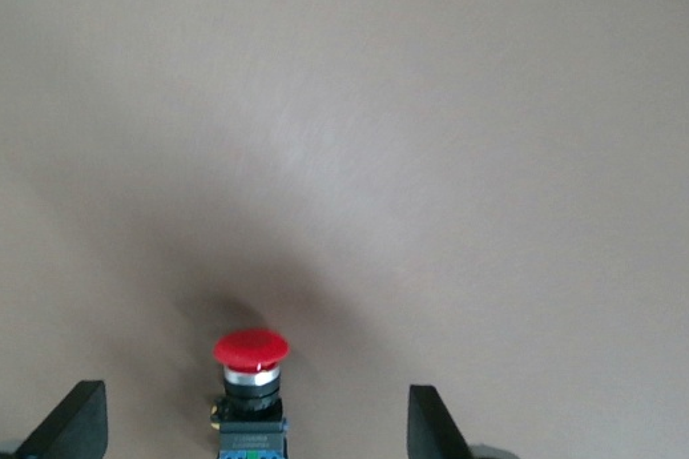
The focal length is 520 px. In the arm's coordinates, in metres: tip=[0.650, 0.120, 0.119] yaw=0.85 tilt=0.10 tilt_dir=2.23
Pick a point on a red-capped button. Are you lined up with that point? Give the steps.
Red-capped button: at (249, 350)
Going straight down, the gripper lands at: (270, 315)
Gap right in the picture ≈ -0.010 m
Gap up in the picture ≈ -0.011 m
Picture right, in the arm's axes = (cos(yaw), sin(yaw)) = (cos(0.85), sin(0.85)) = (0.660, 0.751)
Picture up, in the arm's axes = (-sin(yaw), cos(yaw)) = (-0.751, 0.660)
Move = gap right × picture right + gap up × picture up = -0.010 × (0.660, 0.751) + (-0.011) × (-0.751, 0.660) = (0.002, -0.015) m
Target = tip + move = (0.650, 0.120) + (0.002, -0.015) = (0.652, 0.105) m
Length of the move = √(0.002² + (-0.015)²) = 0.015 m
Lined up (within 0.02 m)? 0.015 < 0.02, so yes
